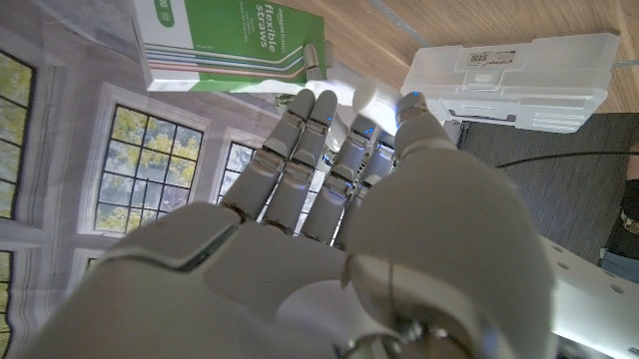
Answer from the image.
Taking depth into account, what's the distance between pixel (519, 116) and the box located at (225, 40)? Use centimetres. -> A straight line from pixel (519, 116) to the box located at (225, 40) would be 49.5 centimetres long.
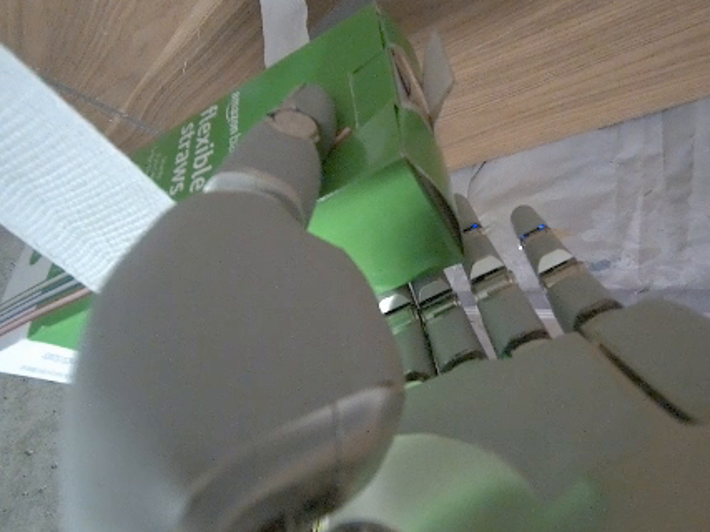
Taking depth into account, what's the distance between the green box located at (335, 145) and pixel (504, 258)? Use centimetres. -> A straight line from the green box located at (335, 145) to pixel (504, 258) would be 36.3 centimetres long.
